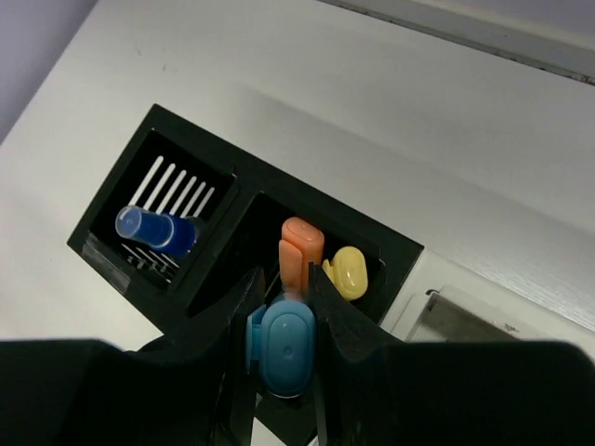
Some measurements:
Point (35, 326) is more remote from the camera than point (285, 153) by 0.052m.
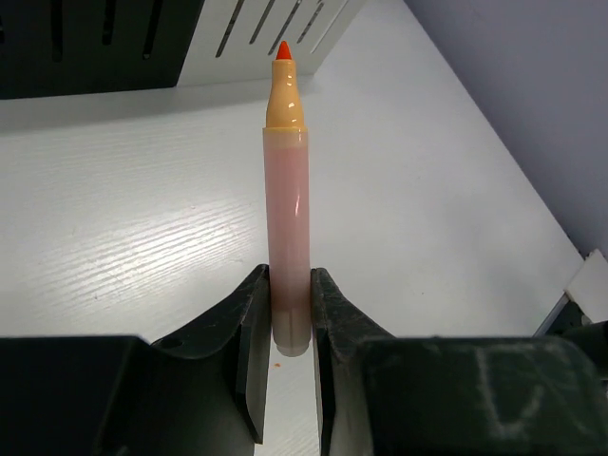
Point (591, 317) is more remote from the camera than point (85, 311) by 0.304m.
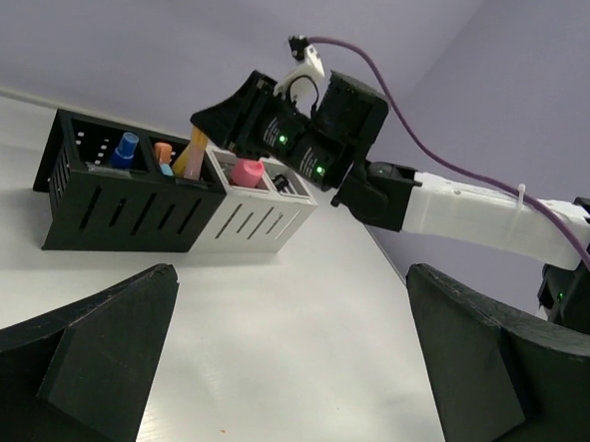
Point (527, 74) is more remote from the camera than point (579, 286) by 0.441m.
